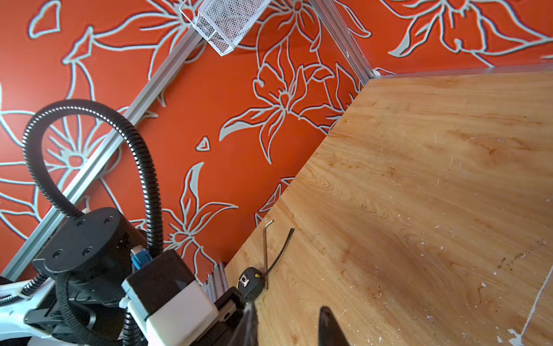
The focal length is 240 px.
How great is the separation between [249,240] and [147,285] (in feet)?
1.99

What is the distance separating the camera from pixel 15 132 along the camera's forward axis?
536 mm

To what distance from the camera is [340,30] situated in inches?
27.79

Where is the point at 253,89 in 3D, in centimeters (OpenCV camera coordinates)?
(-6.1, -21.6, 68.5)

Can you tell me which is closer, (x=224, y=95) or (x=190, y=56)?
(x=190, y=56)

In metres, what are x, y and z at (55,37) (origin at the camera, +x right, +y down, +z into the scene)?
(-0.446, -0.257, 0.522)

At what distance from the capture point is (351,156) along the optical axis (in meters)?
0.60

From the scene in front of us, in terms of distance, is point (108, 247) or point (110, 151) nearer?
point (108, 247)

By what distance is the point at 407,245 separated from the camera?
14.91 inches

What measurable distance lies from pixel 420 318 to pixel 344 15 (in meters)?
0.69

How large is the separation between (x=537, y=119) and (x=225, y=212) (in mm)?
701

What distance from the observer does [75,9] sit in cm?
52.2

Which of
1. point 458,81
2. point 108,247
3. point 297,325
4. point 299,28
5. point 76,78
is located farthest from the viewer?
point 299,28

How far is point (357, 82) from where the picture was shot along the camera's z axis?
79.7cm

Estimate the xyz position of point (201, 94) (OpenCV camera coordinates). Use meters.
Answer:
(-0.191, -0.188, 0.641)

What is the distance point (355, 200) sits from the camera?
513mm

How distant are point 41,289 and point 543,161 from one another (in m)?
0.64

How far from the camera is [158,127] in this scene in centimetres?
62.5

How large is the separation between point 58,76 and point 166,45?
22.7 cm

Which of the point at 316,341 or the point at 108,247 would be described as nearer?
the point at 108,247

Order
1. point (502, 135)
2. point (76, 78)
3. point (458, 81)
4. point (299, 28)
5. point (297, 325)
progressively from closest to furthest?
point (502, 135) < point (297, 325) < point (458, 81) < point (76, 78) < point (299, 28)

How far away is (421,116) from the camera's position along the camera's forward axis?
51.1 centimetres

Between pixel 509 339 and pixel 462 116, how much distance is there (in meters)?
0.34
